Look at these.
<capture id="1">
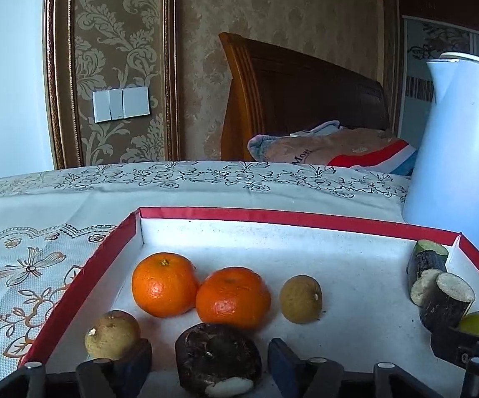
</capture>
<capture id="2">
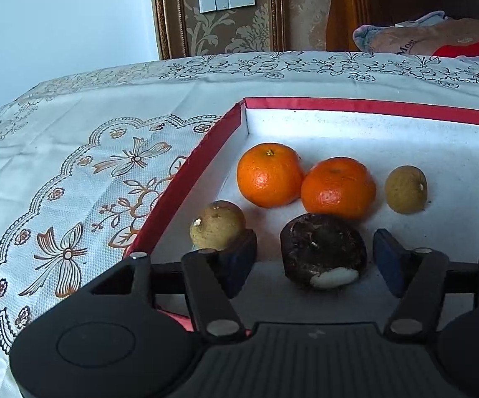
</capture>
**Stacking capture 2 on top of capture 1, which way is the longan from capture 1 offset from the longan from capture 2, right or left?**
left

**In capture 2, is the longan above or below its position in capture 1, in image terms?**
above

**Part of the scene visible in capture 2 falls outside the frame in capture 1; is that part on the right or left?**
left

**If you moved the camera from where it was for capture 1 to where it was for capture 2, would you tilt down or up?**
down

